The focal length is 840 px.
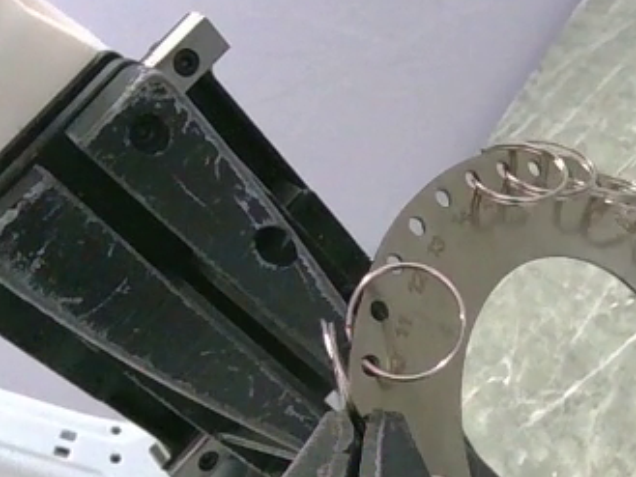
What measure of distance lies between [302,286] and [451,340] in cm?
3.3

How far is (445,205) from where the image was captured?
16.8 centimetres

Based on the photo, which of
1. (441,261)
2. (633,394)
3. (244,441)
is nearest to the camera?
(441,261)

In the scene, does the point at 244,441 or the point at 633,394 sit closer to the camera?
the point at 244,441

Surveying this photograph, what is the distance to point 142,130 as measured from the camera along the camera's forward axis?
0.557ft

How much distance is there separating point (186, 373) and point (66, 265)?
3.1 centimetres

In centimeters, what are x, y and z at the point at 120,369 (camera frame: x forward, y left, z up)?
(19.1, 4.4, -3.0)

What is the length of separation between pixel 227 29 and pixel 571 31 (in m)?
0.275

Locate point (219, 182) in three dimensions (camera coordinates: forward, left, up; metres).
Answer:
(0.173, 0.019, 0.011)

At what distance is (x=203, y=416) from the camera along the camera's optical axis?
0.660 ft

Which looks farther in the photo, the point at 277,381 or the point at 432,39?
the point at 432,39

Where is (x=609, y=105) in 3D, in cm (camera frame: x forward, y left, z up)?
(56.0, -19.7, 9.0)

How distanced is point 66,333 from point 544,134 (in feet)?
1.673

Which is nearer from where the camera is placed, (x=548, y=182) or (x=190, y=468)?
(x=548, y=182)

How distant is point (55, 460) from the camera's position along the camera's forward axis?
48.0cm

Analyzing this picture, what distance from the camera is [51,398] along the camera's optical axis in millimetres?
747

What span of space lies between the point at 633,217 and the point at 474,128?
57.7cm

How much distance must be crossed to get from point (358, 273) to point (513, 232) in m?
0.053

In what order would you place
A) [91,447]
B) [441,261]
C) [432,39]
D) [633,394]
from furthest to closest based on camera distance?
[432,39], [91,447], [633,394], [441,261]

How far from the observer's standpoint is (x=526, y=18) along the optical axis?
0.711 metres

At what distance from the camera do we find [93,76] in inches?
7.16

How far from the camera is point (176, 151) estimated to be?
17.1 cm

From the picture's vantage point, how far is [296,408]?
167 millimetres
